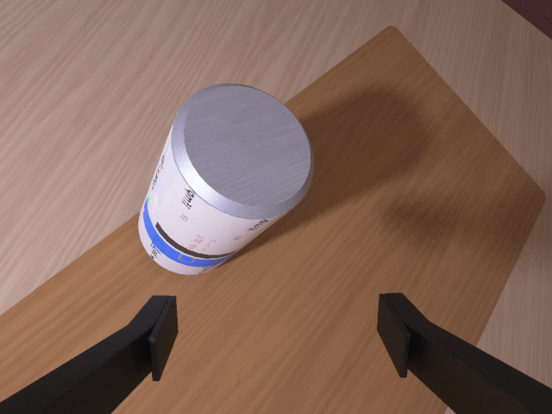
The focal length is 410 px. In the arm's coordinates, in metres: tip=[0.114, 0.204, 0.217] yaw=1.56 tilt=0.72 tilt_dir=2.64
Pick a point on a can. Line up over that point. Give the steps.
Can: at (223, 177)
Going straight down, the gripper lands at: (182, 342)
Offset right in the picture ≈ -0.013 m, after correcting for the viewing angle (in raw pixels, the point is right of the landing spot)
Offset up in the picture ≈ 0.056 m
Picture right, in the arm's axes = (cos(yaw), sin(yaw)) = (cos(1.56), sin(1.56)) = (0.011, 1.000)
Picture up, in the arm's axes = (-sin(yaw), cos(yaw)) = (-1.000, 0.011)
Move = offset right × picture right + offset up × picture up = -0.013 × (0.011, 1.000) + 0.056 × (-1.000, 0.011) = (-0.056, -0.012) m
New position = tip + move = (0.114, 0.204) + (-0.056, -0.012) = (0.058, 0.192) m
Length of the move = √((-0.056)² + (-0.012)²) = 0.057 m
Lined up before the move (within 0.02 m)? 0.057 ≥ 0.02, so no
